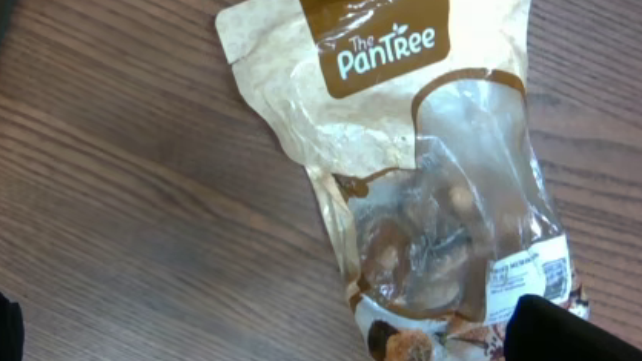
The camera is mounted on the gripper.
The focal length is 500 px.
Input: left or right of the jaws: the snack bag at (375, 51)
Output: Right
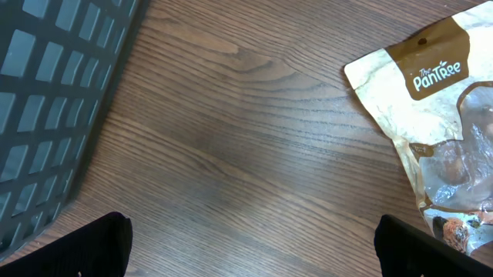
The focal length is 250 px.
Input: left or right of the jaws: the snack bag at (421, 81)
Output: Right
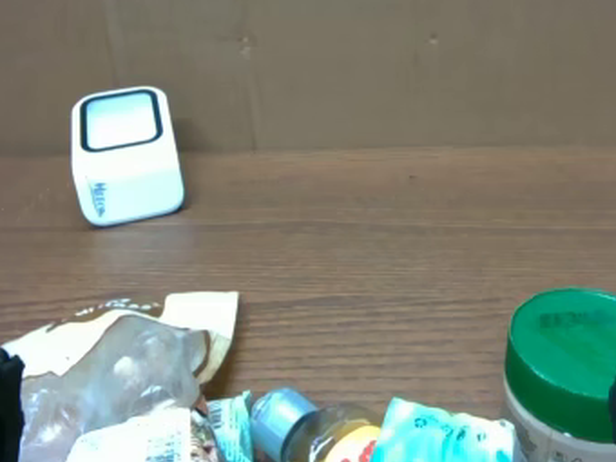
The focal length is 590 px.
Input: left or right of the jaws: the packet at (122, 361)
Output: Left
